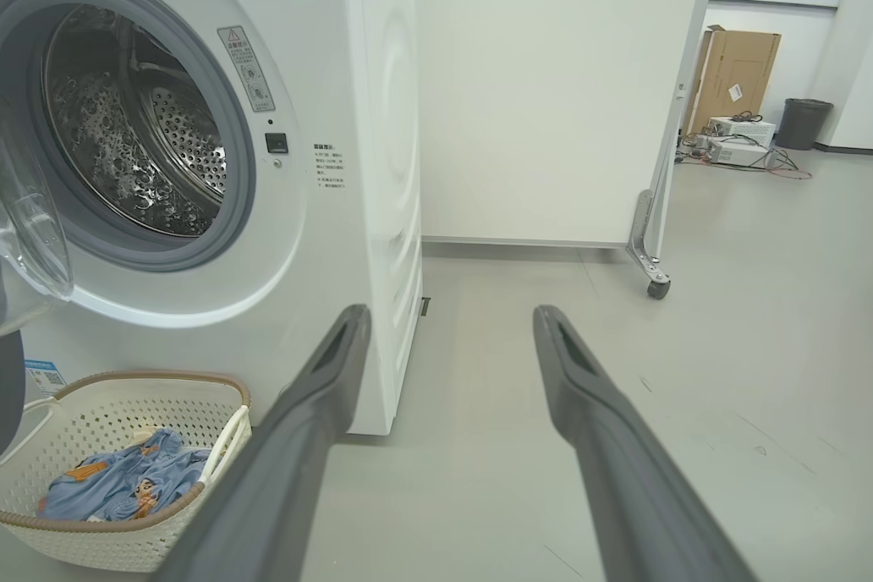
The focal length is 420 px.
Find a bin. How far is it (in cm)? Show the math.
Position in the image: (804, 121)
Opposite edges: (781, 118), (820, 129)
Span in the image = sqrt((820 - 781)**2 + (129 - 118)**2) = 41 px
True span ~ 23.0 cm
Distance from the camera = focal length * true span / span in the image = 420 * 23.0 / 41 = 235.6 cm
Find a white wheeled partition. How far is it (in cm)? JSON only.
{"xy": [553, 102], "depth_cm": 100.2}
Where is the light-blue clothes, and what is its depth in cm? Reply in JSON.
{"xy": [122, 484], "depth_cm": 53.9}
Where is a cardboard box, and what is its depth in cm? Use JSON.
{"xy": [731, 68], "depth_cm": 255.6}
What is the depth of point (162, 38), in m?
0.395
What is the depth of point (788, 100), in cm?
251.5
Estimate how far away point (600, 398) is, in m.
0.081
